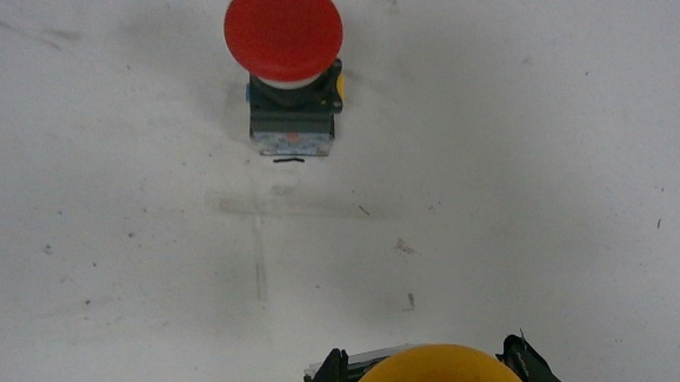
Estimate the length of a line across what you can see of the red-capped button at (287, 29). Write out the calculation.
Physical size ≈ 3.7 cm
Edge pixels: (225, 29), (341, 29)
Size in pixels = 341 − 225 = 116 px
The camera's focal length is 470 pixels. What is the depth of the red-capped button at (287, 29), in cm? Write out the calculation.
Depth = focal length × physical size / size in pixels = 470 × 3.7 / 116 = 15.0 cm
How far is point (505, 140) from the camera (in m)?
0.23
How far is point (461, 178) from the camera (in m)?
0.23
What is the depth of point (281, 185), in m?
0.22
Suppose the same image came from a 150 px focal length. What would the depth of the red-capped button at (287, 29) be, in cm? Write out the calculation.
Depth = focal length × physical size / size in pixels = 150 × 3.7 / 116 = 4.8 cm
